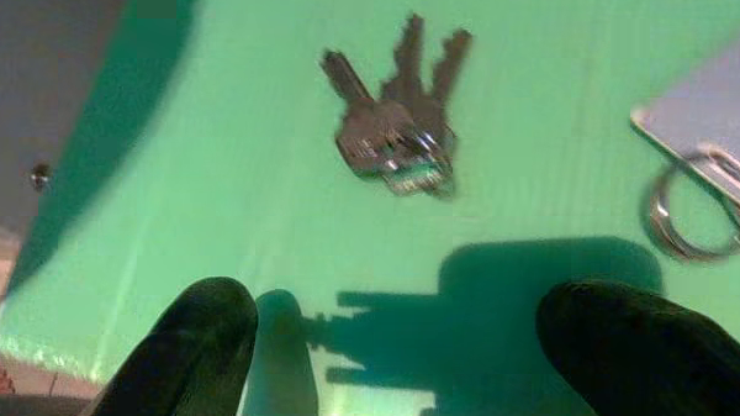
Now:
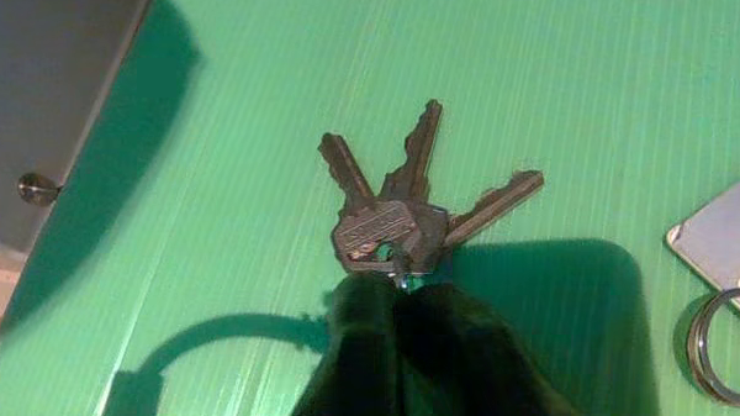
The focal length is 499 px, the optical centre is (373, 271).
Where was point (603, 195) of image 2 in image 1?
[575, 84]
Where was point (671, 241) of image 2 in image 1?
[636, 119]
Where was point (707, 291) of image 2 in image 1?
[668, 162]
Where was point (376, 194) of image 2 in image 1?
[375, 98]
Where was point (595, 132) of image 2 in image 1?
[567, 31]
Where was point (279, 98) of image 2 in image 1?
[277, 24]
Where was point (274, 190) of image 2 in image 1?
[276, 103]
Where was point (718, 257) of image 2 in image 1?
[679, 127]
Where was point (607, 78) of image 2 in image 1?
out of view
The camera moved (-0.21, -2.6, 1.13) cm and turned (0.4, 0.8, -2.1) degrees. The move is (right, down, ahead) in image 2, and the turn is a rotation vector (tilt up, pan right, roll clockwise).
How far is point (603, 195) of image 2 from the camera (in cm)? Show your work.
Match in image 1: (575, 84)
Lens distortion: small
Without the rotation = (575, 84) rotated by (-0.4, -0.8, 2.1) degrees = (573, 96)
Disparity in y = 96 - 195 = -99 px
Pixels from centre = 96 - 271 = -175 px
Depth = (focal length × move down - pixels from centre × move ahead) / disparity = (499 × (-2.6) - (-175) × 1.13) / (-99) = (-1297.4 - (-197.75)) / (-99) = -1099.65 / (-99) = 11.1 cm
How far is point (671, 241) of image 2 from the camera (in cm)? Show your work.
Match in image 1: (636, 119)
Lens distortion: small
Without the rotation = (636, 119) rotated by (-0.4, -0.8, 2.1) degrees = (632, 133)
Disparity in y = 133 - 241 = -108 px
Pixels from centre = 133 - 271 = -138 px
Depth = (focal length × move down - pixels from centre × move ahead) / disparity = (499 × (-2.6) - (-138) × 1.13) / (-108) = (-1297.4 - (-155.94)) / (-108) = -1141.46 / (-108) = 10.6 cm
